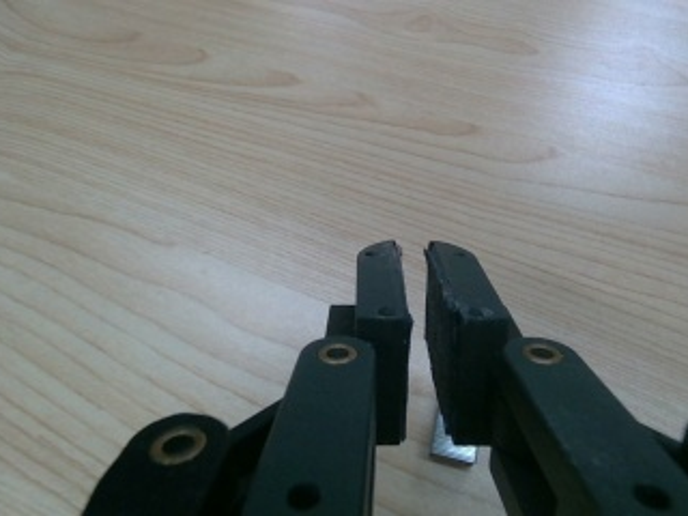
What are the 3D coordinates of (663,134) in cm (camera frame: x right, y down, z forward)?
(13.1, -5.1, 18.2)

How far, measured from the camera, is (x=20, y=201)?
0.20 meters

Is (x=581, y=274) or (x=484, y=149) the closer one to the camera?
(x=581, y=274)

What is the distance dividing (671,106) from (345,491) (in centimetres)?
21.6

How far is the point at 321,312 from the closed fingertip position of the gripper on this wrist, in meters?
0.06

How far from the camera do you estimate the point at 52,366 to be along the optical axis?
0.524ft

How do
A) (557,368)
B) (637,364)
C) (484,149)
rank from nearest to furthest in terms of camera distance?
(557,368) < (637,364) < (484,149)

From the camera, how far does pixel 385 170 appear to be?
0.19m

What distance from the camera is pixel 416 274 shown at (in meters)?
0.16

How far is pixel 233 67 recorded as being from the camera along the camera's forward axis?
0.22 m

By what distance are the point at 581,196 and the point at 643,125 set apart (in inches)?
1.92

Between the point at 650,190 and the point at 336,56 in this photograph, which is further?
the point at 336,56

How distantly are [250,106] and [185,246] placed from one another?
7.3cm

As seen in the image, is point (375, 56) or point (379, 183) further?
point (375, 56)

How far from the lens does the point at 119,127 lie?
0.693ft

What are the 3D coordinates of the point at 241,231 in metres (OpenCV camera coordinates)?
(-0.038, -0.010, 0.179)

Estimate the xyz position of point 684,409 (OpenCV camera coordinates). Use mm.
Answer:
(102, 45, 132)

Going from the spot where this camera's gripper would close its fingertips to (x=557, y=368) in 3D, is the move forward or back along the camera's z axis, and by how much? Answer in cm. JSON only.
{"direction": "back", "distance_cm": 4.6}

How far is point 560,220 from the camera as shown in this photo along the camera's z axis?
0.548 ft

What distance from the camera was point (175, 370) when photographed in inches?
6.08

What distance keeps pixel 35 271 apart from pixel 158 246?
45 mm

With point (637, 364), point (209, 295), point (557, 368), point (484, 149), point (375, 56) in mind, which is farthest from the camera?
point (375, 56)

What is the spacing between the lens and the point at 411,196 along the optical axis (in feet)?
0.59

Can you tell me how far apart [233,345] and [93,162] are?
0.11m

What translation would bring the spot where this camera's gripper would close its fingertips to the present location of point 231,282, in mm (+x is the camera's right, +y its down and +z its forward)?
(-56, 2, 57)

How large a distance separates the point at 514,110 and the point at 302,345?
0.13 m

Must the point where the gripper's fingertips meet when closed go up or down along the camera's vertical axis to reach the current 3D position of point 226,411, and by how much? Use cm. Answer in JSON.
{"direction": "down", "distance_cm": 4.1}
